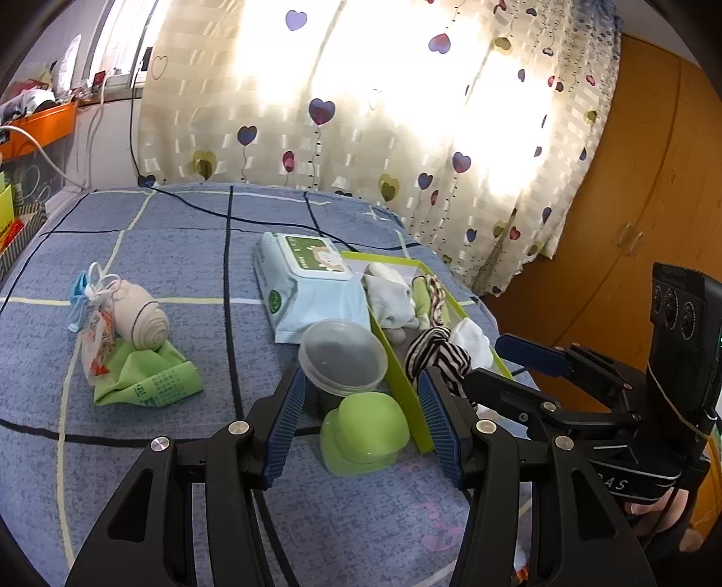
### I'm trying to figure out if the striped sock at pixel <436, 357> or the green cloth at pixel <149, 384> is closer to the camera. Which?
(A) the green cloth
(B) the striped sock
(A) the green cloth

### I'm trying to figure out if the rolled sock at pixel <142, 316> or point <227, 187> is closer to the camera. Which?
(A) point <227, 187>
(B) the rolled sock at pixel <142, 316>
(B) the rolled sock at pixel <142, 316>

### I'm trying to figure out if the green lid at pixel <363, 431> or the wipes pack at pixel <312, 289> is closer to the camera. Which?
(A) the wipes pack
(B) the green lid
(B) the green lid

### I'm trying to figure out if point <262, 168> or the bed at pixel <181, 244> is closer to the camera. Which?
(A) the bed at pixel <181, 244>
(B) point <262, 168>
(A) the bed at pixel <181, 244>

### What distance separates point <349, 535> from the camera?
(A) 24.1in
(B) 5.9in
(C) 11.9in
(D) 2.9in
(B) 5.9in

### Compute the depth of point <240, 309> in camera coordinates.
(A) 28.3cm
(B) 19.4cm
(A) 28.3cm

